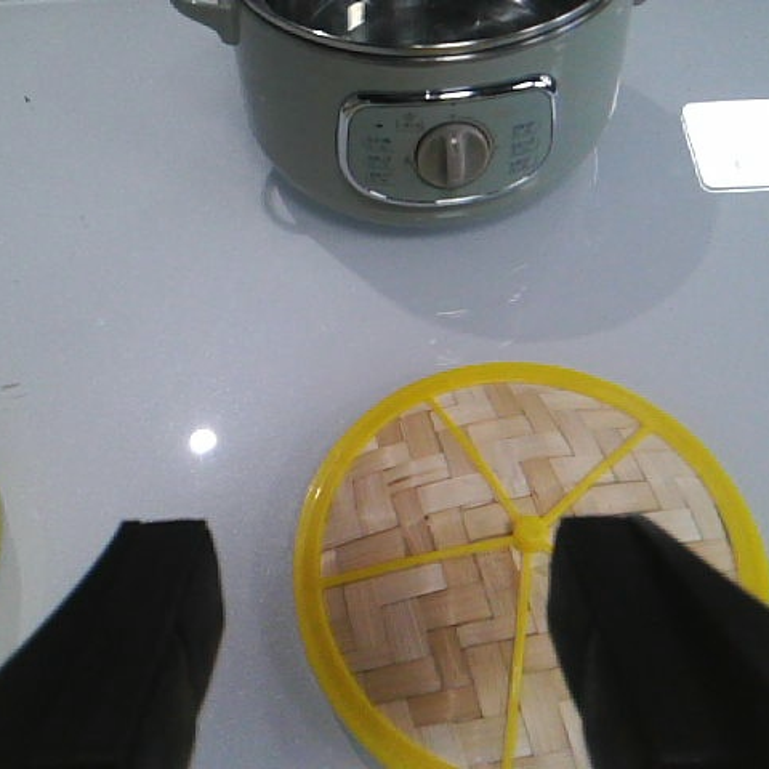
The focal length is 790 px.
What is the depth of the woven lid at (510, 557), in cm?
39.1
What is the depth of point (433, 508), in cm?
37.6
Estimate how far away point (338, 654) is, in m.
0.355
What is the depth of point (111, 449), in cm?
44.3
